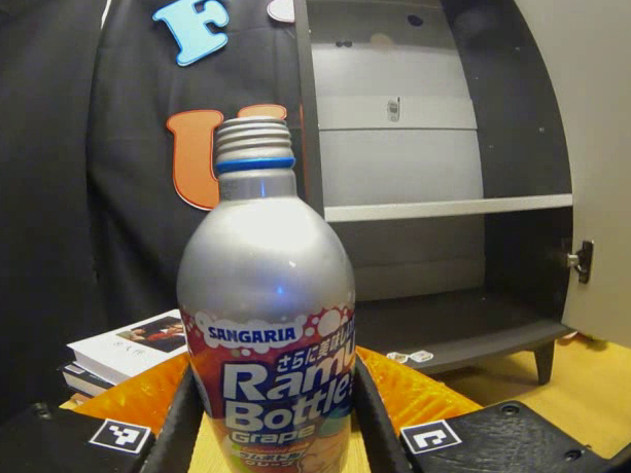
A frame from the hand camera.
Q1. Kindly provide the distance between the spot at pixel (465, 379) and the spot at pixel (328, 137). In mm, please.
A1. 281 millimetres

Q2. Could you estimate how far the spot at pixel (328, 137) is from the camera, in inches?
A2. 11.2 inches

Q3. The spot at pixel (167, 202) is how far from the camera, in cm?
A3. 38.1 centimetres

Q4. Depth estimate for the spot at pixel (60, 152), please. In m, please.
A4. 0.313 metres

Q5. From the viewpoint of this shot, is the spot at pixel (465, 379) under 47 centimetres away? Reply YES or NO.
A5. YES

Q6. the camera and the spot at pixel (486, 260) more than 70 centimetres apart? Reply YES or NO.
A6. NO

